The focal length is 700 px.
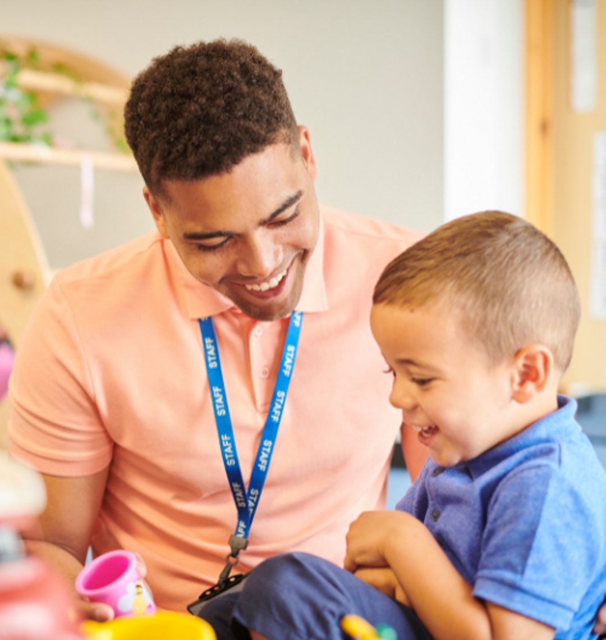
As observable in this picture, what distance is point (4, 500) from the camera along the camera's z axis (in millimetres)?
332

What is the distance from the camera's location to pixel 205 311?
44.0 inches

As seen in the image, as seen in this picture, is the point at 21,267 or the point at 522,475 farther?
the point at 21,267

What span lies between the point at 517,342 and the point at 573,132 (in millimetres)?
3829

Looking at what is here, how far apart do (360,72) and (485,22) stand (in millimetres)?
776

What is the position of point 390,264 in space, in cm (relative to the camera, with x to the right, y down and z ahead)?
(10, -6, 81)

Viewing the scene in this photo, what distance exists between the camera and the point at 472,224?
782 mm

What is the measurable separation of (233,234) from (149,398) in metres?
0.33

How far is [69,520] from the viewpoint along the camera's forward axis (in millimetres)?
1129

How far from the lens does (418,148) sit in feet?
11.1

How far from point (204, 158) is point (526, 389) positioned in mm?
477

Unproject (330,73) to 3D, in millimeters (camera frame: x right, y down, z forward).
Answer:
(137, -1209, 3451)

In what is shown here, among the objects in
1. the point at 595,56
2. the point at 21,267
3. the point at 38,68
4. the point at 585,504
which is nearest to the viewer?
the point at 585,504

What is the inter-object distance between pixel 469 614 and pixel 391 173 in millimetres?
2969

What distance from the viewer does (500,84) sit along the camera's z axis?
389 centimetres

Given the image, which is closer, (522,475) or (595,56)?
(522,475)

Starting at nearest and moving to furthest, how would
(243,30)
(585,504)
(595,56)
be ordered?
(585,504)
(243,30)
(595,56)

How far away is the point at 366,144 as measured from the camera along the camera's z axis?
3.47 metres

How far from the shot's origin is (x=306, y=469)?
1.15m

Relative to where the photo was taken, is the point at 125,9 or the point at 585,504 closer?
the point at 585,504

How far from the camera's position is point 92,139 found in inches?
114

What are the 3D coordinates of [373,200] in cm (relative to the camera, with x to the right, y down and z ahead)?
(35, -60, 350)

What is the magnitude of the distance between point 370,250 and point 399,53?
243 cm
